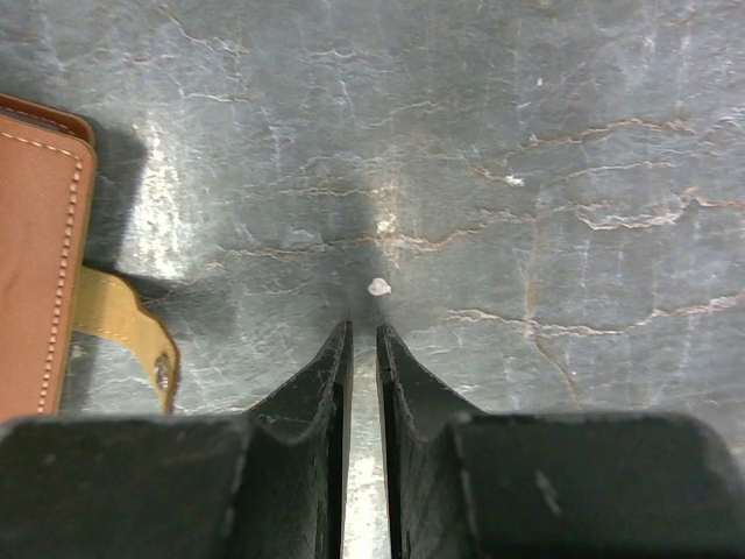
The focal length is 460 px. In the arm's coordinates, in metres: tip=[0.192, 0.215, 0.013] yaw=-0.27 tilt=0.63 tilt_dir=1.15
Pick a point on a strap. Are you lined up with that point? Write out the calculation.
Strap: pixel (110, 313)
Going straight down, the gripper lands at: (362, 329)
Offset right in the image ≈ -0.078 m
Offset up in the image ≈ 0.011 m
Image right, in the arm's axes = (cos(yaw), sin(yaw)) = (cos(-0.27), sin(-0.27)) = (0.964, -0.267)
Image up, in the arm's axes = (-sin(yaw), cos(yaw)) = (0.267, 0.964)
Move = offset right × image right + offset up × image up = -0.078 × (0.964, -0.267) + 0.011 × (0.267, 0.964) = (-0.072, 0.031) m
Target = tip + move = (0.192, 0.215) + (-0.072, 0.031) = (0.120, 0.246) m
Distance to move = √((-0.072)² + 0.031²) = 0.078 m
Lined up (within 0.02 m)? 0.078 ≥ 0.02, so no
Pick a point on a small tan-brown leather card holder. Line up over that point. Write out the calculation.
Small tan-brown leather card holder: pixel (52, 297)
Going straight down, the gripper lands at: (362, 329)
Offset right in the image ≈ -0.087 m
Offset up in the image ≈ 0.019 m
Image right, in the arm's axes = (cos(yaw), sin(yaw)) = (cos(-0.27), sin(-0.27)) = (0.964, -0.267)
Image up, in the arm's axes = (-sin(yaw), cos(yaw)) = (0.267, 0.964)
Move = offset right × image right + offset up × image up = -0.087 × (0.964, -0.267) + 0.019 × (0.267, 0.964) = (-0.079, 0.042) m
Target = tip + move = (0.192, 0.215) + (-0.079, 0.042) = (0.113, 0.257) m
Distance to move = √((-0.079)² + 0.042²) = 0.089 m
Lined up before moving (within 0.02 m)? 0.089 ≥ 0.02, so no
